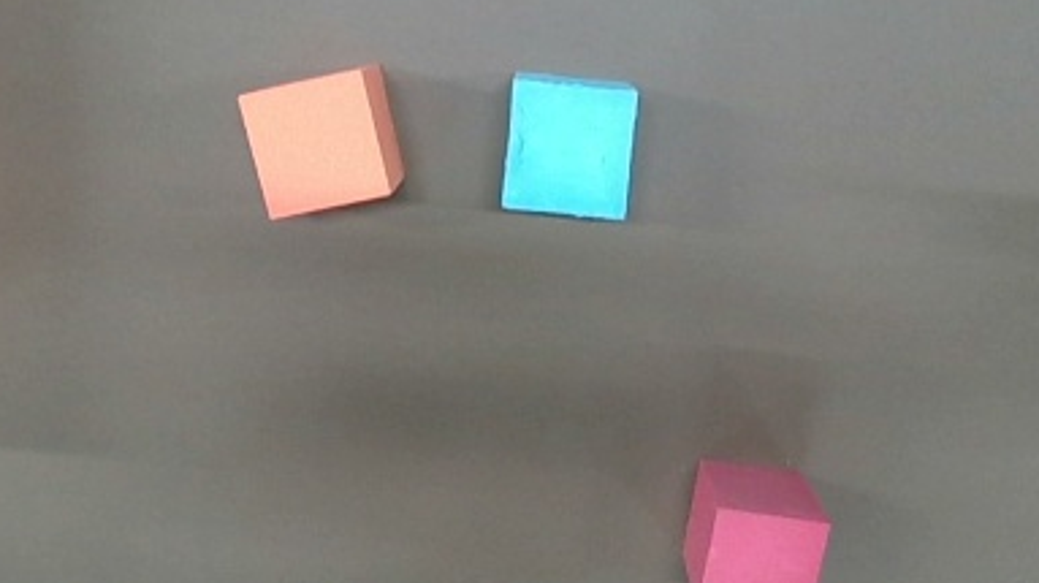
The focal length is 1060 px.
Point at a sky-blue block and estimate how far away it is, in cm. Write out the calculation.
Position in the image: (571, 126)
Edges: (563, 213), (577, 78)
Size in pixels = √((577 − 563)² + (213 − 78)²) = 136 px
Physical size ≈ 6.3 cm
Depth = focal length × physical size / size in pixels = 1060 × 6.3 / 136 = 49.1 cm
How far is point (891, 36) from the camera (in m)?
0.53
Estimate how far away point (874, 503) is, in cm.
58.9
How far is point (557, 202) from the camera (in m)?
0.49
